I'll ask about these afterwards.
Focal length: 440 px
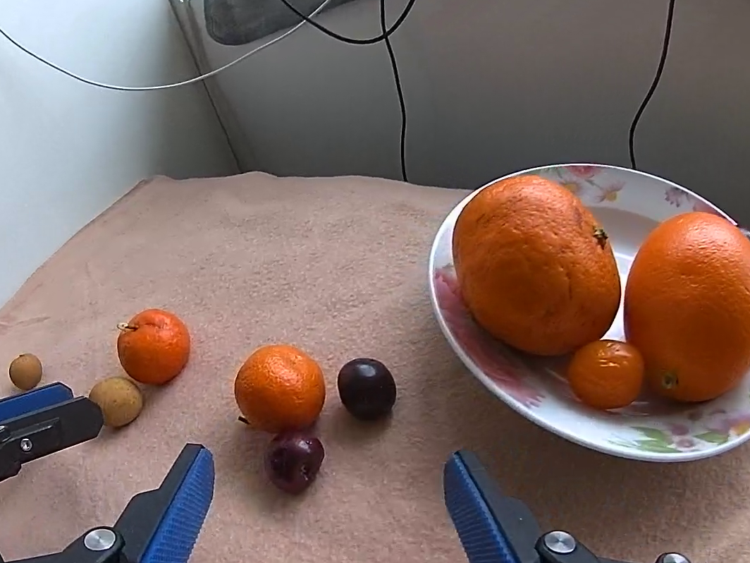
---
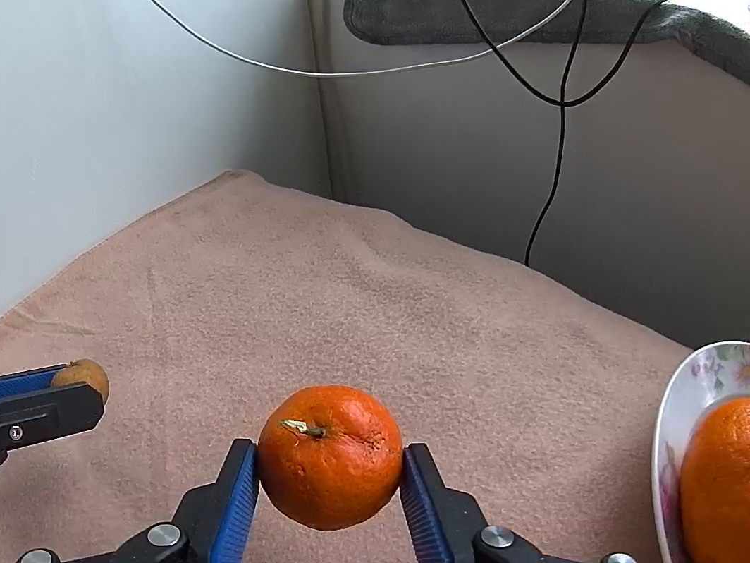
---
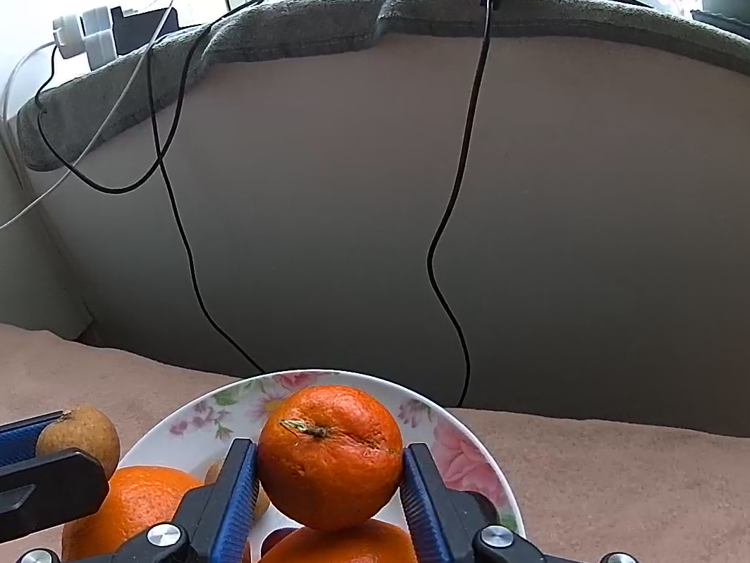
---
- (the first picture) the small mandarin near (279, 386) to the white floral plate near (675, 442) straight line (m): 0.14
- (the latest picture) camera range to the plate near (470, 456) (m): 0.16
